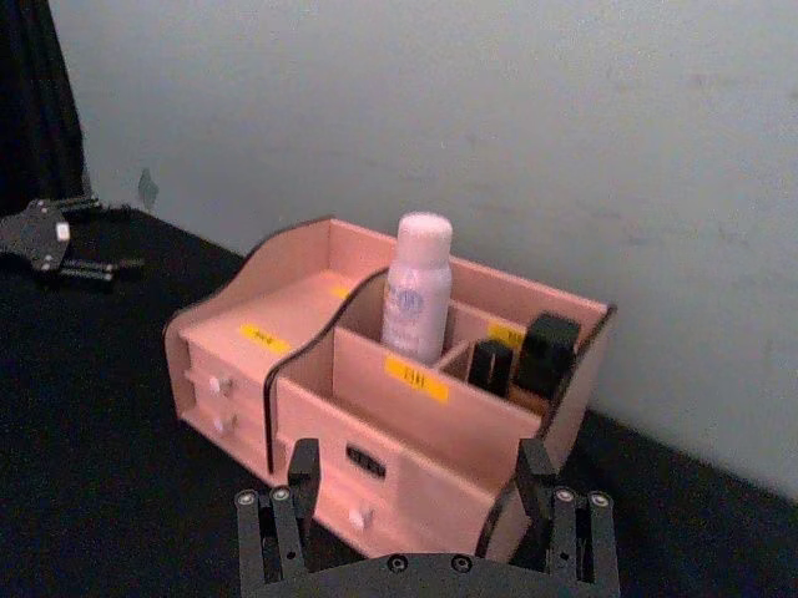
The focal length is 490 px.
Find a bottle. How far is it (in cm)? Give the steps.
Pixel: (419, 273)
Opposite edges: (408, 355), (429, 213)
Size in the image = √((429 - 408)² + (355 - 213)²) = 144 px
True size ≈ 9.7 cm
Depth = focal length · true size / size in the image = 490 · 9.7 / 144 = 33.0 cm
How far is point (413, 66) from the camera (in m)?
0.47
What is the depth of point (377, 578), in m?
0.10
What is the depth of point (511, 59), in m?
0.41
